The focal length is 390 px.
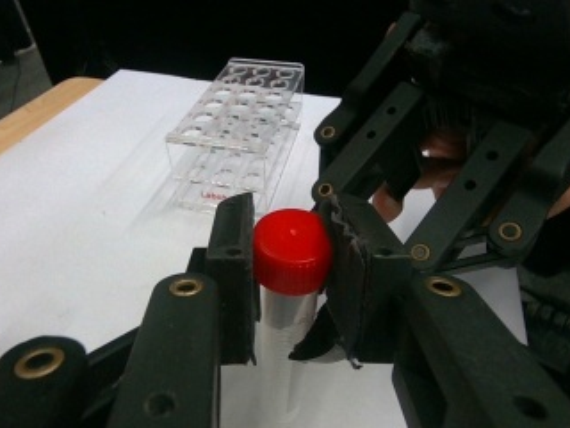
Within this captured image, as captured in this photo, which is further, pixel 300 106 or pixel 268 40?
pixel 268 40

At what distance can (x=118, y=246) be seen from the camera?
1.000 ft

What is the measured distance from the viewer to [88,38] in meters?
1.29

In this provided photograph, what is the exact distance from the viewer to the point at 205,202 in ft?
1.11

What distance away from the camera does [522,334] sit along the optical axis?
0.26 meters

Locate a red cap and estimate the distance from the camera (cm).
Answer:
[291,250], 8.4 cm

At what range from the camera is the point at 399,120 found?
139 millimetres

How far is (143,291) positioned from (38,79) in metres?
2.20

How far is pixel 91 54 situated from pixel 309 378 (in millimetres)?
1469

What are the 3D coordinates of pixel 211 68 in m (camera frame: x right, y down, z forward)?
(-0.214, -0.417, 1.097)

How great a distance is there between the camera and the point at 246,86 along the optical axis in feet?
1.20

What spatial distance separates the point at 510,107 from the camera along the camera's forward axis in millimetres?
119

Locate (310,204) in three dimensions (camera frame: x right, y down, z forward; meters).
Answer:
(0.022, -0.009, 0.348)

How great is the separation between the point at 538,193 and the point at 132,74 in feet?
1.83

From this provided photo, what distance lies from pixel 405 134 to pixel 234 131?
0.19 m

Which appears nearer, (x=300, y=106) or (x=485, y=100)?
(x=485, y=100)

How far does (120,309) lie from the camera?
0.26 meters

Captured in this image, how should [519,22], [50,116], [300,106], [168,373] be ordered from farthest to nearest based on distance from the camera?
1. [50,116]
2. [300,106]
3. [519,22]
4. [168,373]
